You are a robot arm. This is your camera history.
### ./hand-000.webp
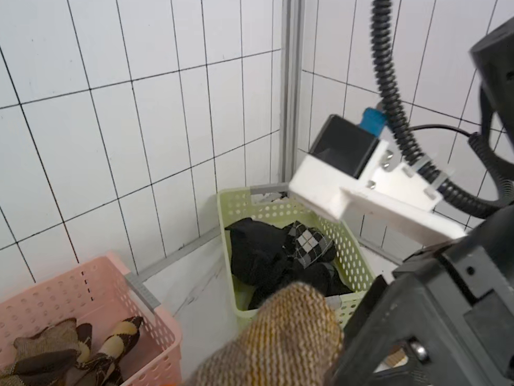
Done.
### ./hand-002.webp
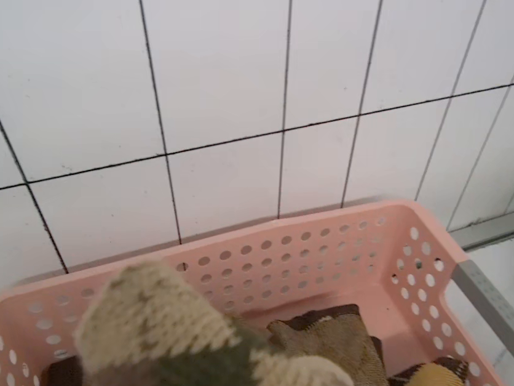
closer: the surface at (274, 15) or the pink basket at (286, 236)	the surface at (274, 15)
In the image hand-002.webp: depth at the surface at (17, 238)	248 mm
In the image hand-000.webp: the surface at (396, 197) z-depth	177 mm
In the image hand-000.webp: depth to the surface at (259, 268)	524 mm
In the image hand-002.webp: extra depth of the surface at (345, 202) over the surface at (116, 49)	130 mm
